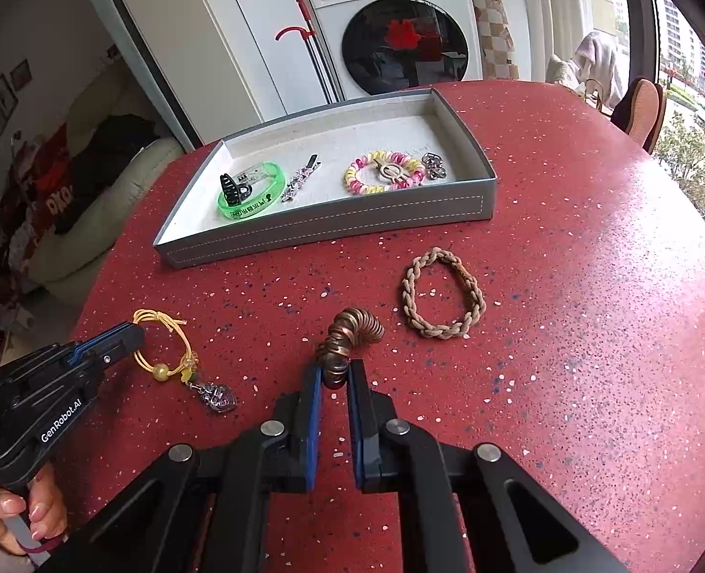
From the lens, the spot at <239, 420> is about 15.7 cm away.
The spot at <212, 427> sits 15.7 cm from the camera.
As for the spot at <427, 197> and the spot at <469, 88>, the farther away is the spot at <469, 88>.
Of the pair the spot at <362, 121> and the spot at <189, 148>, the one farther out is the spot at <189, 148>.
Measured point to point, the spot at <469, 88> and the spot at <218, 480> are 51.4 cm apart.
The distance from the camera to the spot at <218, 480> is 5.7 cm.
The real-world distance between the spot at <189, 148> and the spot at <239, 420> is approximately 116.2 cm.
